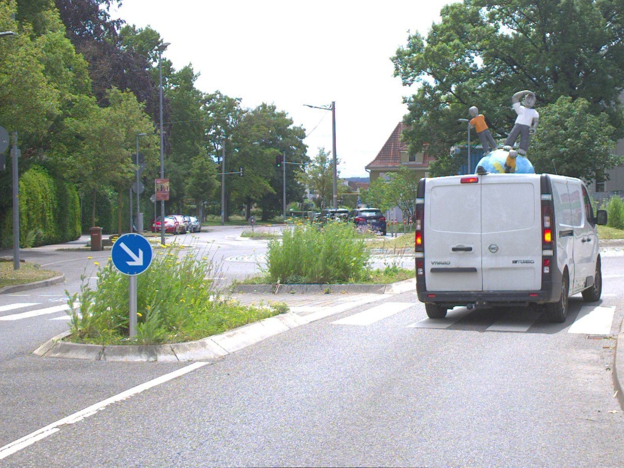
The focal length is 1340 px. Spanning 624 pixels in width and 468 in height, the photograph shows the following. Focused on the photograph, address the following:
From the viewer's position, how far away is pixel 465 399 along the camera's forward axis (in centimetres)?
1085

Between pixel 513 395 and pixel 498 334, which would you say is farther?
pixel 498 334

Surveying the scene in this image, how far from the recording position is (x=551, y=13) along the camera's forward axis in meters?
72.6

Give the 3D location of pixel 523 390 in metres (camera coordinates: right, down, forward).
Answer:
(1.81, 1.34, 11.45)

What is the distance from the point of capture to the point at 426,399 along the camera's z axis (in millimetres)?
10685

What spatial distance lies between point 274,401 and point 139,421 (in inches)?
54.2

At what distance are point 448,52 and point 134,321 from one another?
200 feet

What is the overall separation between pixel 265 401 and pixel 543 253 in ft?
22.6

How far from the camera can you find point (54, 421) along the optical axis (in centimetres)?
931

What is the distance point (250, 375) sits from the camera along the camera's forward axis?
12.0 meters

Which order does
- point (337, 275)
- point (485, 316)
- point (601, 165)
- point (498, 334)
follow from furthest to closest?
1. point (601, 165)
2. point (337, 275)
3. point (485, 316)
4. point (498, 334)

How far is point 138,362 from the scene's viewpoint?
1268cm

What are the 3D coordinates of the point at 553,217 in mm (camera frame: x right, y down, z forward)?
(2978, -207, 16480)

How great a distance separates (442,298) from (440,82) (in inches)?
2450

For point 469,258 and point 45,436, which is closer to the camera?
point 45,436

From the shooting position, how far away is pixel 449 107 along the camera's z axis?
78.8 m

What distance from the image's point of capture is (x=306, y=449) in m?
8.44

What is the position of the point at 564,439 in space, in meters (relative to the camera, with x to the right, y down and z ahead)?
(1.70, 1.38, 9.01)

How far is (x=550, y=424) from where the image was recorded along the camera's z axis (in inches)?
380

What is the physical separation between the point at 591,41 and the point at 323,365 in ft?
200

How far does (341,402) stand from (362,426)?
1032 mm

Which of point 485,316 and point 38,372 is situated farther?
point 485,316

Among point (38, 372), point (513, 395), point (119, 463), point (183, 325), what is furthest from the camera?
point (183, 325)
